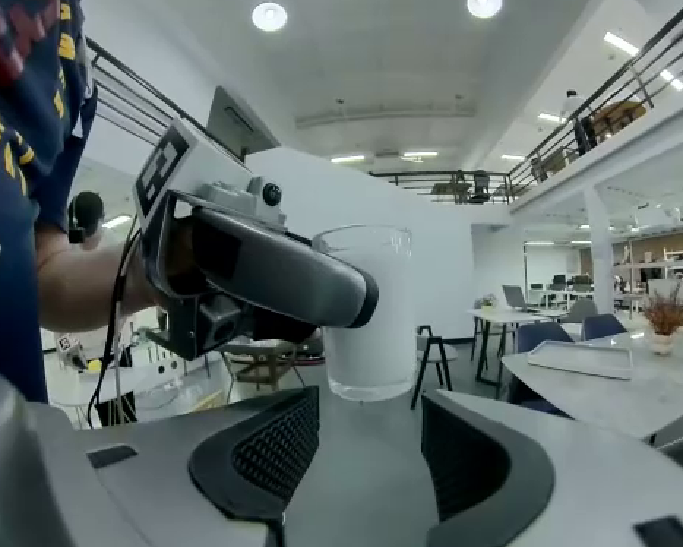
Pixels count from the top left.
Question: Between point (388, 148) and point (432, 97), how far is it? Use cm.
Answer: 245.2 centimetres.

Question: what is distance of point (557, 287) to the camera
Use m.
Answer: 5.038 metres.

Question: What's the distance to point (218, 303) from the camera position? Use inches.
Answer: 5.4 inches.

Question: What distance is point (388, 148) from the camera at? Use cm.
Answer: 701.7 centimetres.

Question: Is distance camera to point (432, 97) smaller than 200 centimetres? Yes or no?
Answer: No.

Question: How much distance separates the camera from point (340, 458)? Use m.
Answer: 1.232 metres.

